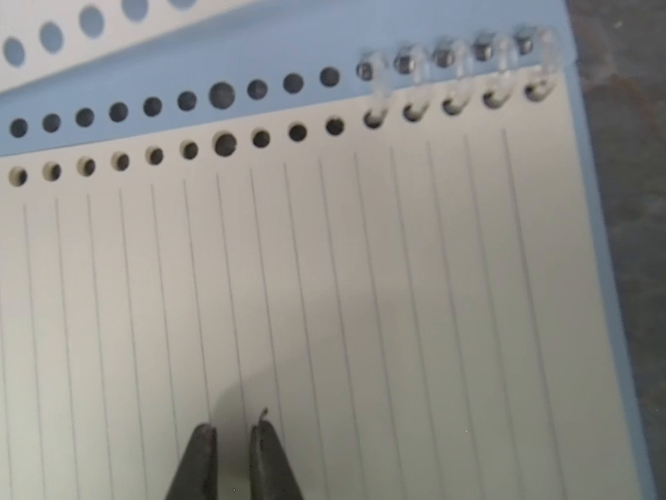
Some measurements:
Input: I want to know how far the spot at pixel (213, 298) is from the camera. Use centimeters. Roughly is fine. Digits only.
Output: 10
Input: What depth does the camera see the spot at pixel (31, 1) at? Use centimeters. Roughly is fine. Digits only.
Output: 8
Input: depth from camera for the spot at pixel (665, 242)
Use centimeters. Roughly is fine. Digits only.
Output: 12
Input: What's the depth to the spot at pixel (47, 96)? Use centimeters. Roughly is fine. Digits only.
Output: 9
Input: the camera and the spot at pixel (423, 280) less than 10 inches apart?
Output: Yep
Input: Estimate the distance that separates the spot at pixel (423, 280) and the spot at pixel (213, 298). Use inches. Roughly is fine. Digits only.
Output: 2
